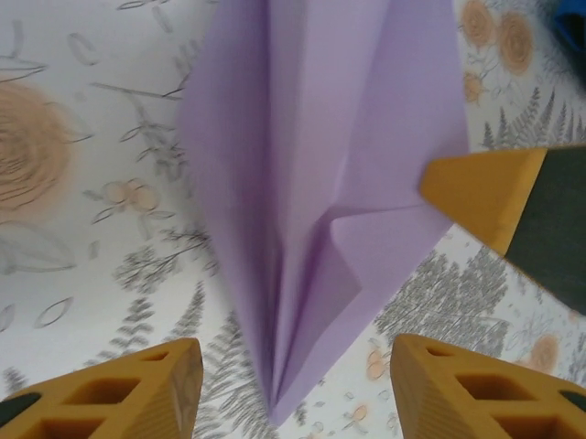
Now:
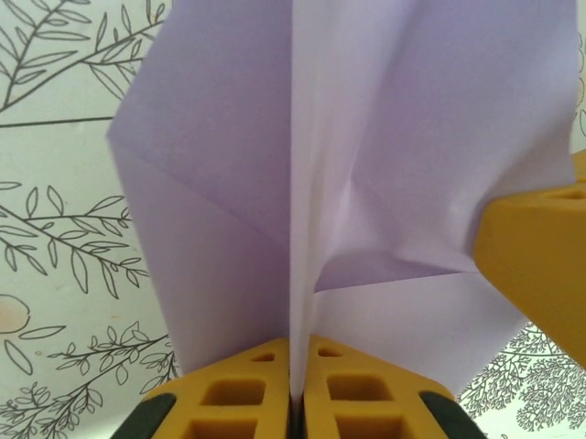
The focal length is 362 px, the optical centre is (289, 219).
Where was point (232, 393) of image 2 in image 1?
on the gripper
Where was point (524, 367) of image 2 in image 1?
[421, 319]
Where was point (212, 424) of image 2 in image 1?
on the gripper
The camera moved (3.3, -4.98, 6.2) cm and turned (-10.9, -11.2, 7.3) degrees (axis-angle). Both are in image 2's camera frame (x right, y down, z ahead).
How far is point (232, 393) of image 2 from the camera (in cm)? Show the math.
Same point in image 1: it moves with the camera, so can't triangulate
Depth ≈ 7.2 cm
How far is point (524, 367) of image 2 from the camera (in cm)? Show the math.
Same point in image 1: (421, 319)
Lens distortion: small
Without the rotation = (421, 319) rotated by (10.9, 11.2, -7.3) degrees = (511, 231)
Shift in y = 231 − 367 = -136 px
Pixels from centre = 231 − 219 = 12 px
Depth = (focal length × move down − pixels from centre × move ahead) / shift = (362 × (-4.98) − 12 × 6.2) / (-136) = (-1802.76 − 74.4) / (-136) = -1877.16 / (-136) = 13.8 cm
